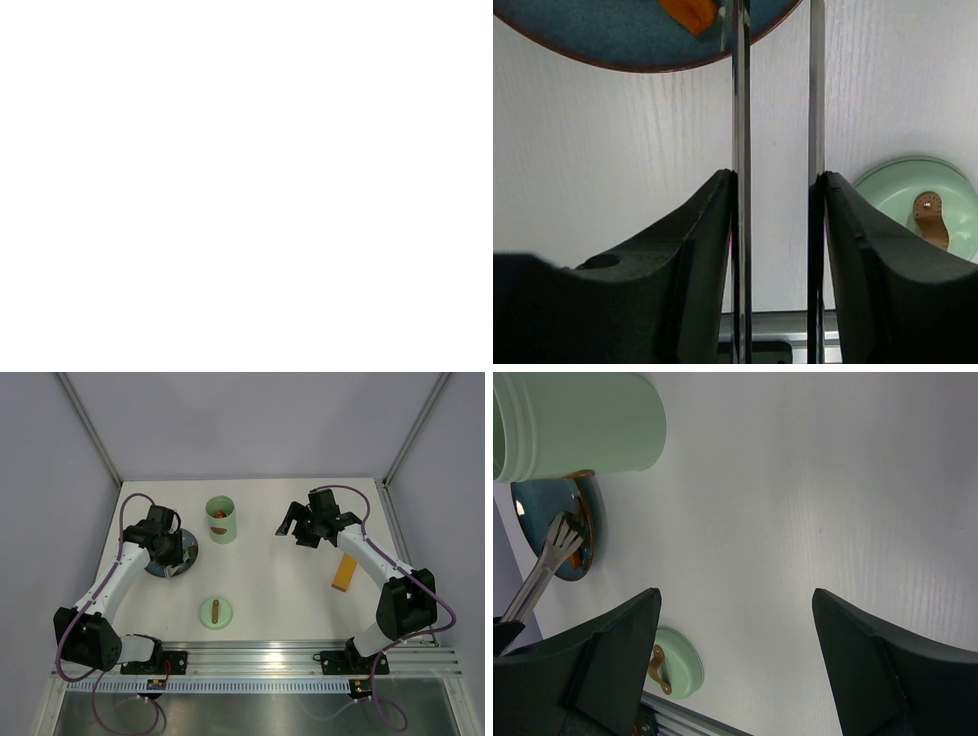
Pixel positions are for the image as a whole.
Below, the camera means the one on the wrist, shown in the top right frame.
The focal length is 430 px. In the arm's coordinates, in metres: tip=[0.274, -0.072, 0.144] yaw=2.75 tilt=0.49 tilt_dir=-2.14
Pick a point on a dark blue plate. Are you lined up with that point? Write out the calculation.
Dark blue plate: at (542, 0)
Where the gripper would land: (763, 77)
Offset right in the picture ≈ -0.118 m
Offset up in the picture ≈ 0.049 m
Picture right, in the arm's axes = (cos(yaw), sin(yaw)) = (cos(2.75), sin(2.75)) = (-0.924, 0.382)
Picture up, in the arm's axes = (-sin(yaw), cos(yaw)) = (-0.382, -0.924)
Move = offset right * picture right + offset up * picture up = -0.118 * (-0.924, 0.382) + 0.049 * (-0.382, -0.924) = (0.090, -0.090) m
Goal = tip + move = (0.274, -0.072) + (0.090, -0.090) = (0.364, -0.162) m
Length of the move = sqrt(0.090^2 + (-0.090)^2) = 0.127 m
Lined up (within 0.02 m)? 0.127 >= 0.02, so no
